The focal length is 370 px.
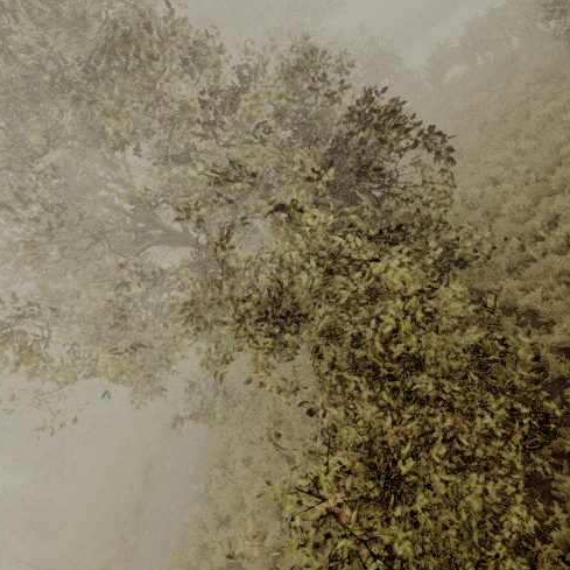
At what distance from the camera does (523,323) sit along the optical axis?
26.1 feet

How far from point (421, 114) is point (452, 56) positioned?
6933mm

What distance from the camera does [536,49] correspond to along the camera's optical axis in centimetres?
1540

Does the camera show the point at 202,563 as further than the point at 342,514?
Yes

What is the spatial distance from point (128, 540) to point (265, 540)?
7.31 m

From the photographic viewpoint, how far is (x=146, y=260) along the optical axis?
7.69 metres

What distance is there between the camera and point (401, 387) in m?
3.87

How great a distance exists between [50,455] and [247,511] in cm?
1387

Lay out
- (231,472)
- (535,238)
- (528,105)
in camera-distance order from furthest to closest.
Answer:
(528,105) → (231,472) → (535,238)

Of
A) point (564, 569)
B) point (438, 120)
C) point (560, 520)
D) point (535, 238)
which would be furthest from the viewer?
point (438, 120)

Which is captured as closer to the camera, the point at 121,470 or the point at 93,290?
the point at 93,290

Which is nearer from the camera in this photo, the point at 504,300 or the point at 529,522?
the point at 529,522

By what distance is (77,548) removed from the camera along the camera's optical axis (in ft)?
45.6

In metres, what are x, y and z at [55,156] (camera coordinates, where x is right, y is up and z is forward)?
(-3.46, 1.93, 5.37)

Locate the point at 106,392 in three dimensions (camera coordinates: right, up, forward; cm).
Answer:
(-282, -168, 574)

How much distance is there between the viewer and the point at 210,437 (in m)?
13.3

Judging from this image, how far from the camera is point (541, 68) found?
13.8 m

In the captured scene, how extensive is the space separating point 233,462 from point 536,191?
37.3 feet

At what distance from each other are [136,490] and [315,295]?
43.1 feet

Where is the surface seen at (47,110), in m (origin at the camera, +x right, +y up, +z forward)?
(-4.50, 3.30, 6.71)

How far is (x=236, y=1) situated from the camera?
15868 millimetres

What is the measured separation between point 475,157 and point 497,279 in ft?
19.4

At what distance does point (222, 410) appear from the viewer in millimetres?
9553
